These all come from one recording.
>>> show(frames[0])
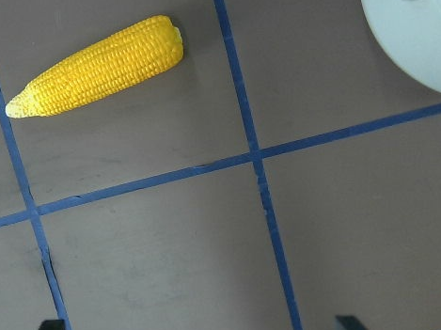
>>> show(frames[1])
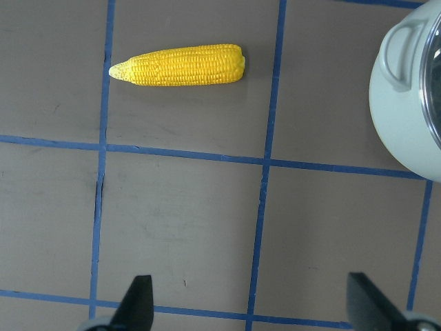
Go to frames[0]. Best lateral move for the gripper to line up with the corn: left.
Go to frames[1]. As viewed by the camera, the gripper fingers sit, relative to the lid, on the left.
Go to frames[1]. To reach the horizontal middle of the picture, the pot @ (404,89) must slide left.
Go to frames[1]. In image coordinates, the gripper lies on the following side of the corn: right.
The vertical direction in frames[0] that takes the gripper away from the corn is down.
